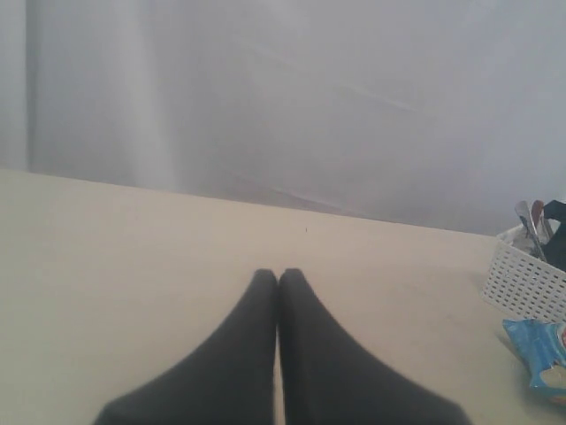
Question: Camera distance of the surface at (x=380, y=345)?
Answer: 0.479 m

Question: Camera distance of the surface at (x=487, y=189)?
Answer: 1.034 m

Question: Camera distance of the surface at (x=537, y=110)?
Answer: 0.958 m

